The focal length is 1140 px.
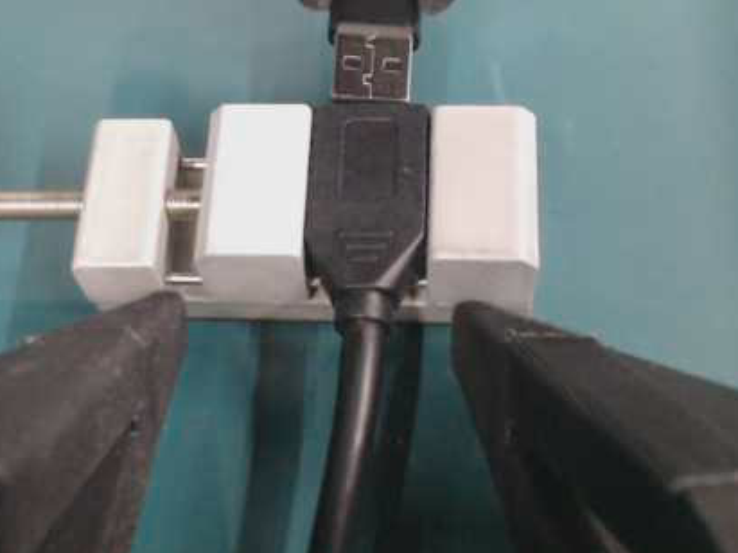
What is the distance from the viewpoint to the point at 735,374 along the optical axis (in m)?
0.170

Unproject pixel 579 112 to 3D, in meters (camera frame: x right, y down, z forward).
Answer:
(0.034, -0.027, 0.188)

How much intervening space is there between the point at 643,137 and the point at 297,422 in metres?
0.072

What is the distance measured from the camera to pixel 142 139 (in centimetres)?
16.5

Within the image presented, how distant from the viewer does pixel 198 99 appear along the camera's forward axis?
19.1cm

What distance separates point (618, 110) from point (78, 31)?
94 millimetres

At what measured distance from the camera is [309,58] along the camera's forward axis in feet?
0.636

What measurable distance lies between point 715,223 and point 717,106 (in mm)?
21

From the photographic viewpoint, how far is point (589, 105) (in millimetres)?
189

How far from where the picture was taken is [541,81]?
0.625 feet

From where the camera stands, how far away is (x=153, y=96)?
19.2cm

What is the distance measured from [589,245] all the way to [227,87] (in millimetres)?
65

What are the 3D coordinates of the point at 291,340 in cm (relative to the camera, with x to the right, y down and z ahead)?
(-1.2, 1.0, 17.2)

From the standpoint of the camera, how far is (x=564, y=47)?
19.3 centimetres

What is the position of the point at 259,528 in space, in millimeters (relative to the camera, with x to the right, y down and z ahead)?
(-16, 36, 162)

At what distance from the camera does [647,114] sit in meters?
0.188
